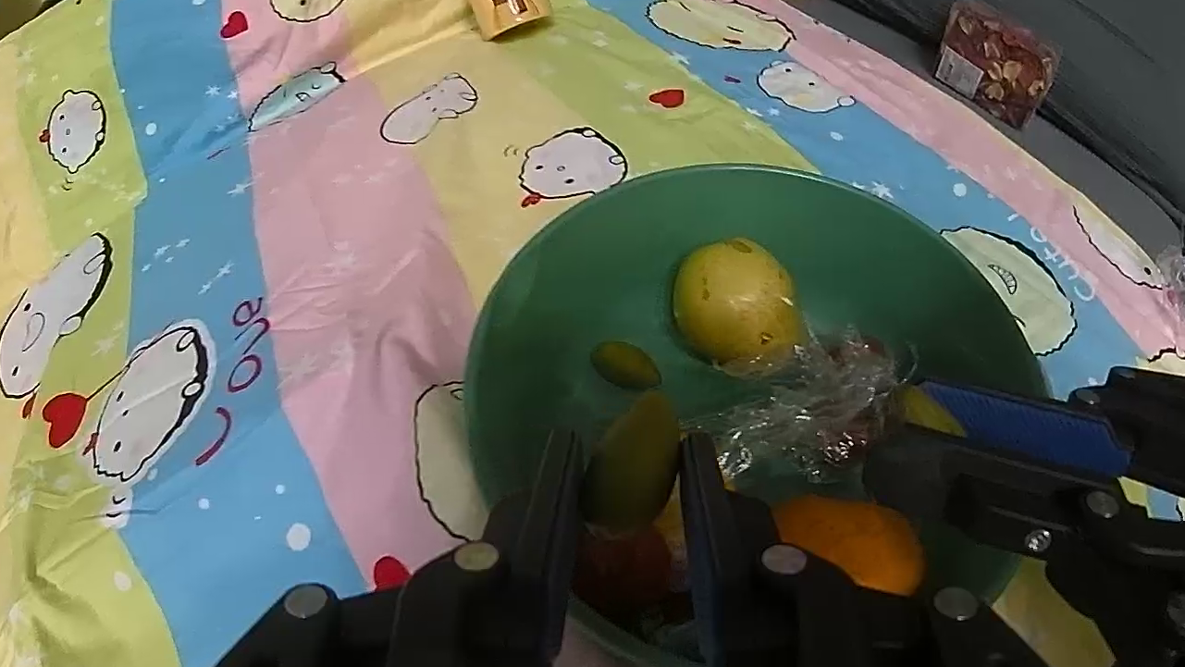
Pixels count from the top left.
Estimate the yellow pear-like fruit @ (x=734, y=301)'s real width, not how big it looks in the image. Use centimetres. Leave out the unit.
5.4
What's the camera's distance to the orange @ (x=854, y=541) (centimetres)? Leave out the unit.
15.2
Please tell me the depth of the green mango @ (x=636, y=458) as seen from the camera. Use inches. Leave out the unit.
4.5
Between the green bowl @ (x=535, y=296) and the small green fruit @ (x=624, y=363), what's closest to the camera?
green bowl
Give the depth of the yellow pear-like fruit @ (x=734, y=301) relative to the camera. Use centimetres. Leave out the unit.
22.6
